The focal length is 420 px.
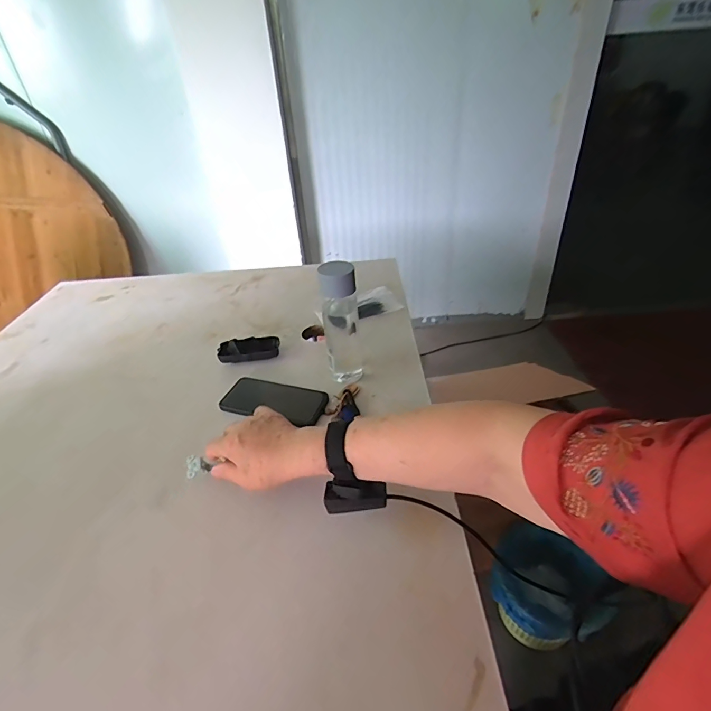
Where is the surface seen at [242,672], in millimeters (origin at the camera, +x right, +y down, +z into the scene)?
(-101, 283, 376)

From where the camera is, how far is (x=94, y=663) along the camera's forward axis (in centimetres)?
39.8

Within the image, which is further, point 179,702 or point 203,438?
point 203,438

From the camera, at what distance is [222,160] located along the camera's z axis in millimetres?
1760

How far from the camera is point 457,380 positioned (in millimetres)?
1297

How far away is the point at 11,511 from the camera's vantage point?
0.537 m

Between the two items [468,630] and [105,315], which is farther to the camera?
[105,315]

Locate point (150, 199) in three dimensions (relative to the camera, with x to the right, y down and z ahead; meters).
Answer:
(-0.917, -0.695, 1.880)

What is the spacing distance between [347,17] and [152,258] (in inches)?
50.90

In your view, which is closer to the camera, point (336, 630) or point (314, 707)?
point (314, 707)

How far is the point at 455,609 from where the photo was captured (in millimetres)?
420

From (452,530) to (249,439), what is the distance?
260mm

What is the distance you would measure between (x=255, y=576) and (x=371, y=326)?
442 mm

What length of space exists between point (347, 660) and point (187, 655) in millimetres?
150

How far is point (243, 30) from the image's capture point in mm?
1412

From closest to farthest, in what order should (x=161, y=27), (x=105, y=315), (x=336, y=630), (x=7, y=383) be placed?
(x=336, y=630) < (x=7, y=383) < (x=105, y=315) < (x=161, y=27)

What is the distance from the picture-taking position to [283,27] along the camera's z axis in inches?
59.30

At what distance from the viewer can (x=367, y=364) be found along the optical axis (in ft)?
2.450

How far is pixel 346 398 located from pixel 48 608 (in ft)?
1.443

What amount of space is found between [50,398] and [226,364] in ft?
0.965

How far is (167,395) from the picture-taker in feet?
2.353

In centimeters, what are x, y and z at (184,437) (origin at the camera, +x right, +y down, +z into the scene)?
(-26.0, 12.5, 63.9)

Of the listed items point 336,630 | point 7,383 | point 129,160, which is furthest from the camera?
point 129,160
